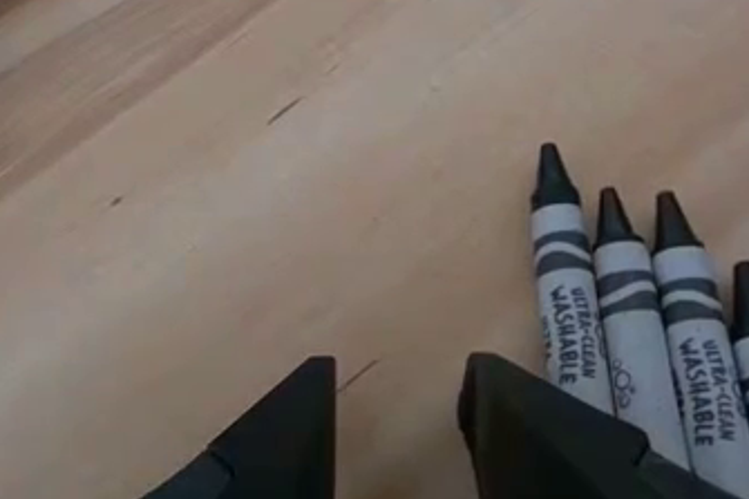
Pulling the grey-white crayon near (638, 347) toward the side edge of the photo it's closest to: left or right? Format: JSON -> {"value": "right"}
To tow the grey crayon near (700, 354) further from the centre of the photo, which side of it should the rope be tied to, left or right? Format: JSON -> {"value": "right"}
